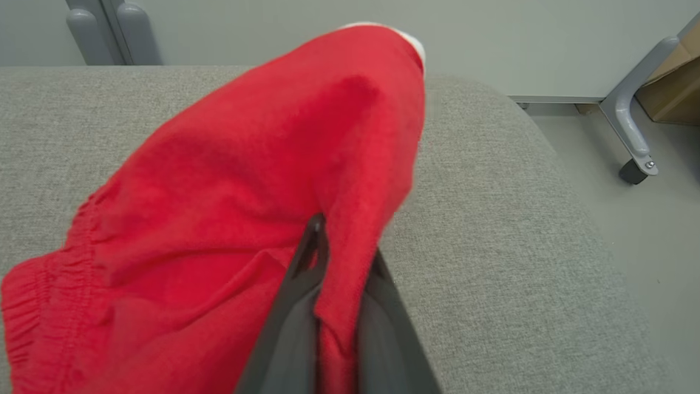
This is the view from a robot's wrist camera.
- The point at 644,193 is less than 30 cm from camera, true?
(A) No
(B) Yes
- A
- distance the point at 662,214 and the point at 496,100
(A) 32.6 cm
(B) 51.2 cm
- B
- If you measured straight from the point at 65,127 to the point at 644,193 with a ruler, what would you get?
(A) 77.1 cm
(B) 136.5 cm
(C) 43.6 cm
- A
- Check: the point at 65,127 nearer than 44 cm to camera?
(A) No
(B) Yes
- B
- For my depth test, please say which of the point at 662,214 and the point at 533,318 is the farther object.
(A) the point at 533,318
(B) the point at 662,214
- B
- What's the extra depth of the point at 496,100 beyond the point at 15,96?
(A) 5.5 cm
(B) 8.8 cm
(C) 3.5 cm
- B
